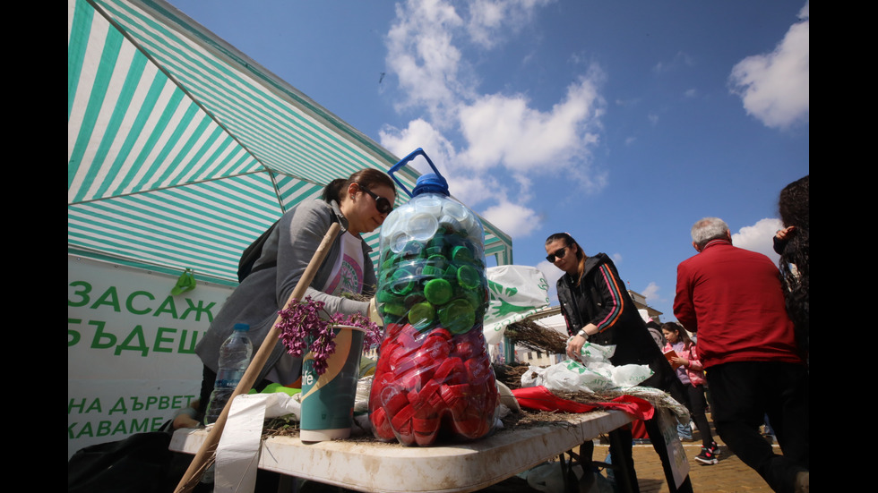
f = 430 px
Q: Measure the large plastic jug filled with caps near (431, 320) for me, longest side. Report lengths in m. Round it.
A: Around 0.42 metres, longest side.
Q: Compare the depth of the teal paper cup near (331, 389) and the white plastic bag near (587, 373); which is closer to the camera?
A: The teal paper cup is nearer the lens.
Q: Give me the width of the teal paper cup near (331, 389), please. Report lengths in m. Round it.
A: It measures about 0.08 metres.
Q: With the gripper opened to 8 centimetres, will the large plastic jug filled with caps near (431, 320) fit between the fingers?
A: no
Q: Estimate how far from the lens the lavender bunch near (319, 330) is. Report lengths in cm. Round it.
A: I'd say 64 centimetres.
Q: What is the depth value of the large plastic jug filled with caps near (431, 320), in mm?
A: I'd estimate 618 millimetres.
